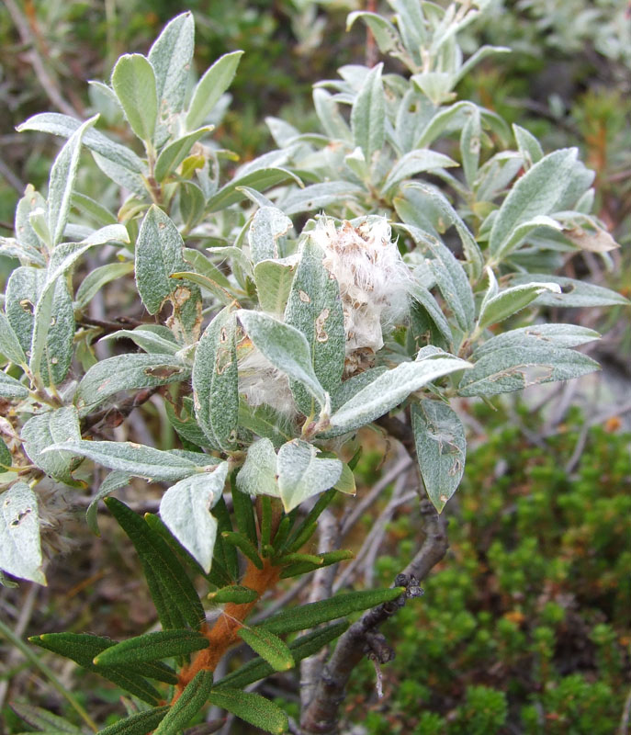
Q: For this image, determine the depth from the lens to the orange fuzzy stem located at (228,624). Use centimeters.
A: Around 23.7 centimeters.
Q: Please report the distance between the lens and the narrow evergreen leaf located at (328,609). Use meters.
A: 0.230 meters or so.
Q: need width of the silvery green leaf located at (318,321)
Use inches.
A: Around 0.4 inches, I'd say.
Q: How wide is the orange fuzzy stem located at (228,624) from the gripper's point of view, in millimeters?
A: That'd be about 5 millimeters.
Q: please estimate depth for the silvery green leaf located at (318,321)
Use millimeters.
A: 205 millimeters from the camera.
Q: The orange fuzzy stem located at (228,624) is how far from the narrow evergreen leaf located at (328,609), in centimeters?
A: It's about 2.4 centimeters.
